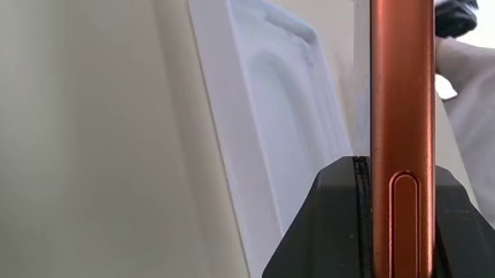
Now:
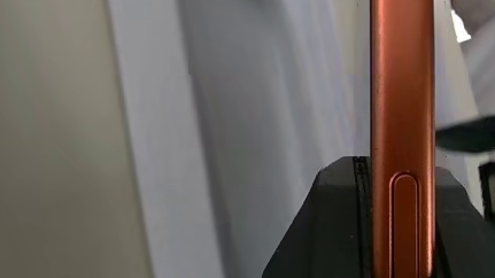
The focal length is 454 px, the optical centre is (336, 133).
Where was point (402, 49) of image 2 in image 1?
moved
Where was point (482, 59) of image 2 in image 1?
[466, 116]
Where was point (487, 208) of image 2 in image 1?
hidden
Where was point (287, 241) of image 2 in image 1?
on the gripper
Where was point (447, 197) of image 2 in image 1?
on the gripper
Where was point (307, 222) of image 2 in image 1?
on the gripper
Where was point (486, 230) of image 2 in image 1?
on the gripper
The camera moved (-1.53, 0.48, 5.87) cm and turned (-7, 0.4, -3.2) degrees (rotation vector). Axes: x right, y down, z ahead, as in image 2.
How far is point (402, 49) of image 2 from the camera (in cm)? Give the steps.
Match in image 1: it moved, so can't triangulate
Depth ≈ 6.5 cm
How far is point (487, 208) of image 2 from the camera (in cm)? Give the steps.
Match in image 1: hidden, so can't triangulate
Depth ≈ 24.0 cm
